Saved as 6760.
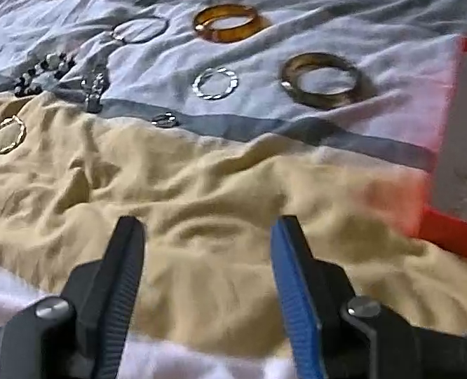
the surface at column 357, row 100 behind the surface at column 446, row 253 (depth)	10 centimeters.
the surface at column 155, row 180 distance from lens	31 centimeters.
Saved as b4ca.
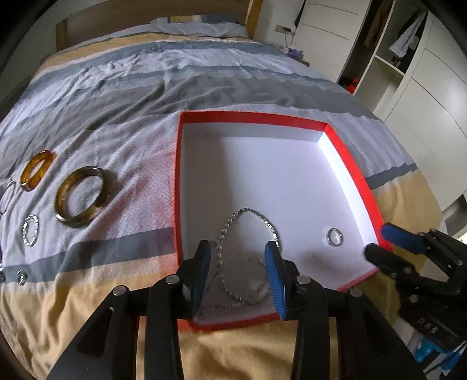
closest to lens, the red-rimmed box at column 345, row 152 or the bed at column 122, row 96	The red-rimmed box.
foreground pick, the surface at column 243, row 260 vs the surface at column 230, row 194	The surface at column 243, row 260.
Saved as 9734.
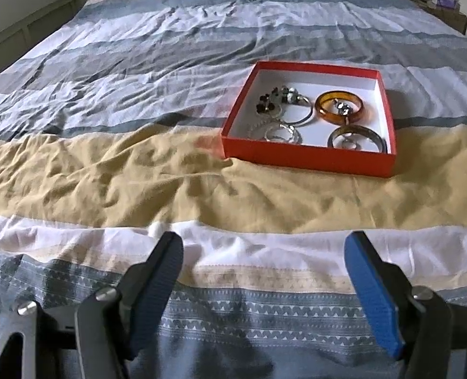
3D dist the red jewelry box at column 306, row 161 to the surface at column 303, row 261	13 centimeters.
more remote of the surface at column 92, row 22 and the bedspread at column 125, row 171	The surface at column 92, row 22.
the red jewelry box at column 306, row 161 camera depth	32 centimeters.
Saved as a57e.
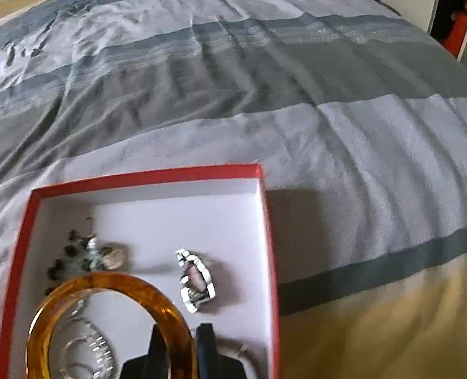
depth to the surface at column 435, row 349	18 centimeters.
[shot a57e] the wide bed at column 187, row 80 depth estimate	37 centimeters.
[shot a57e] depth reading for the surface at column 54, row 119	35 centimeters.
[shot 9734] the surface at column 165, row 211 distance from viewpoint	30 centimeters.
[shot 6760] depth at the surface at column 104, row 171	32 centimeters.
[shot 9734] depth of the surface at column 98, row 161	37 centimeters.
